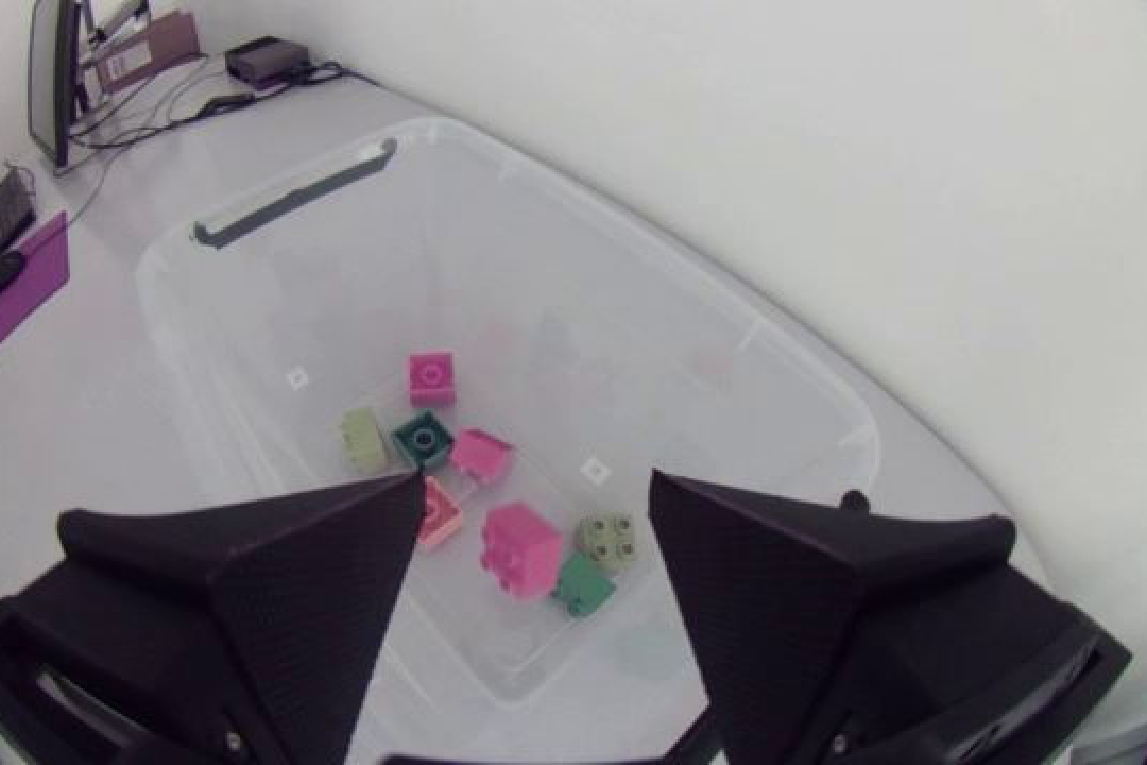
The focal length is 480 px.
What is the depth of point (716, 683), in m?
0.072
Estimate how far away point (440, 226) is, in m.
0.288
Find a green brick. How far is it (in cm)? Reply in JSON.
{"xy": [608, 542], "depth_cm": 26.8}
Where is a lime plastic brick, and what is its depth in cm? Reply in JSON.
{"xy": [362, 434], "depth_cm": 28.1}
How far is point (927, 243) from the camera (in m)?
0.307
